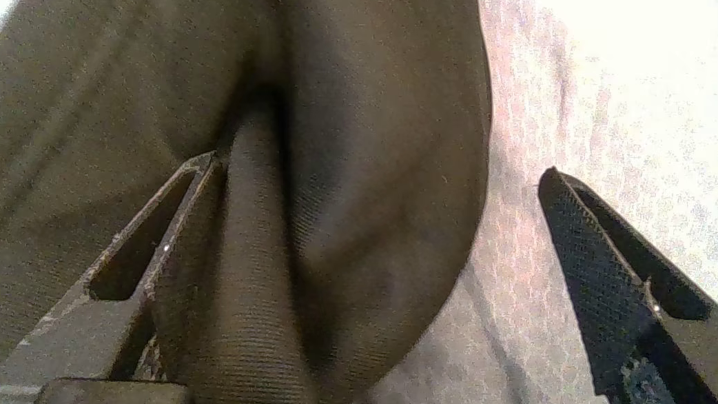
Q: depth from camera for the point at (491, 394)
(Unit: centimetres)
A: The point at (491, 394) has a depth from the camera of 14.5 cm.
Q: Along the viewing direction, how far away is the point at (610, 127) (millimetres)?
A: The distance between the lens and the point at (610, 127) is 165 mm.
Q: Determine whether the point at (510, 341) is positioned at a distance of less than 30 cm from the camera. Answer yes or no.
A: Yes
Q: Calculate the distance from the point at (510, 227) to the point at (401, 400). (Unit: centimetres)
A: The distance from the point at (510, 227) to the point at (401, 400) is 6.8 cm.
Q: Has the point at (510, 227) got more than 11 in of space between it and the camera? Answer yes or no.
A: No
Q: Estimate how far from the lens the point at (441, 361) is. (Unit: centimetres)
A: The distance between the lens and the point at (441, 361) is 14.6 cm.
